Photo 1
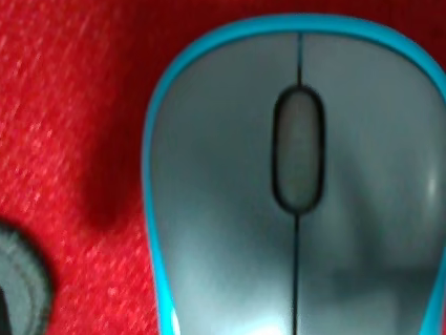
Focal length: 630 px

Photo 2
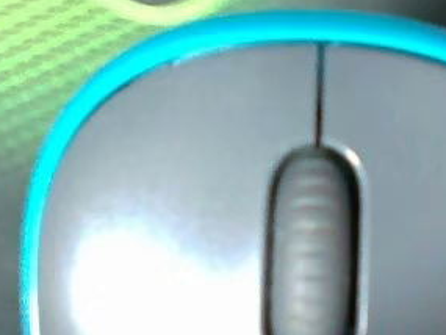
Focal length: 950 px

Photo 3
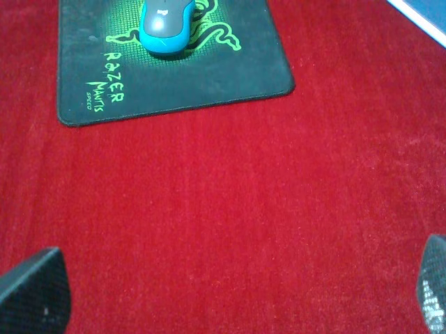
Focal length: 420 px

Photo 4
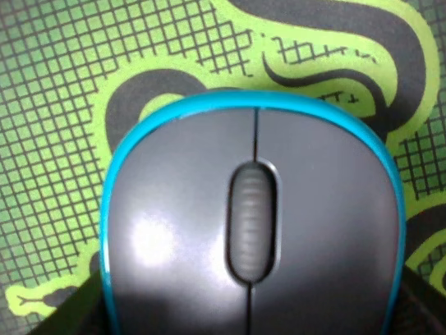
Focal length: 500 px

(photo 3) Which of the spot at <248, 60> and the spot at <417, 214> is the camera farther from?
spot at <248, 60>

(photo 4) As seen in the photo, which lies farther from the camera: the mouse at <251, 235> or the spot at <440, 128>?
spot at <440, 128>

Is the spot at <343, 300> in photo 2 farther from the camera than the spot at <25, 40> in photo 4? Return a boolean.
false

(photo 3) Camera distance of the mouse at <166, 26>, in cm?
44.9

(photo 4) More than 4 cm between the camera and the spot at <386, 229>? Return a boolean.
true

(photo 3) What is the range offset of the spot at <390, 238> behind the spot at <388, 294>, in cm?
24.9

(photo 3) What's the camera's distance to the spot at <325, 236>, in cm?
36.8

